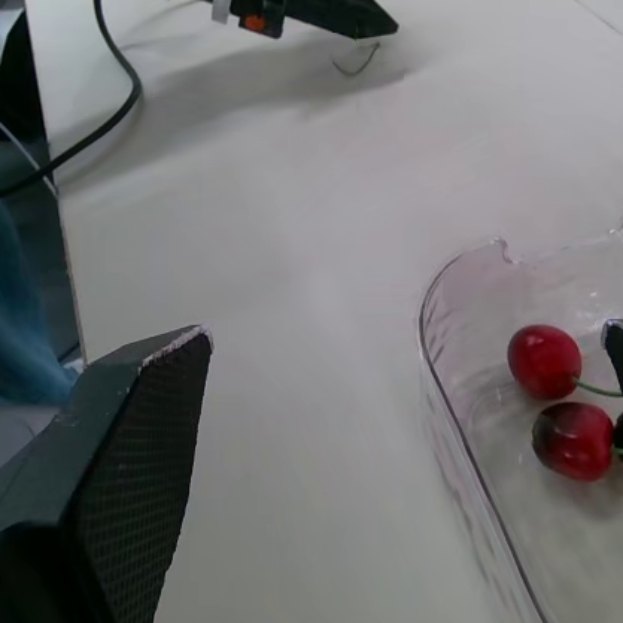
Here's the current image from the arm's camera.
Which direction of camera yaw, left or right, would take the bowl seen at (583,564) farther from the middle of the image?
Left.
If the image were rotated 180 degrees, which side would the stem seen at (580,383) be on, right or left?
Left.
